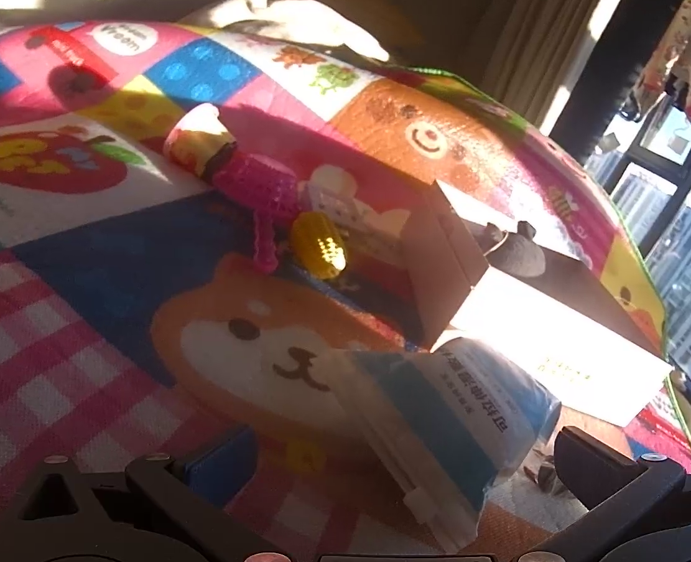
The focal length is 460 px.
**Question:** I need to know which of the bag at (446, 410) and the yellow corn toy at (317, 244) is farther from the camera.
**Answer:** the yellow corn toy

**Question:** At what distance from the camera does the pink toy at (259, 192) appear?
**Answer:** about 34.6 cm

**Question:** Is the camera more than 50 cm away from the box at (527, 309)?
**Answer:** no

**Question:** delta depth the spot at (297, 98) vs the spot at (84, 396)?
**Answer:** about 34.5 cm

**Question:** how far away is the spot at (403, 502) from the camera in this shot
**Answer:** about 16.8 cm

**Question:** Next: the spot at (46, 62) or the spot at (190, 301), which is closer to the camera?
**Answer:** the spot at (190, 301)

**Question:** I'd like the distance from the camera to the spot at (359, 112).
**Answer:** about 49.9 cm

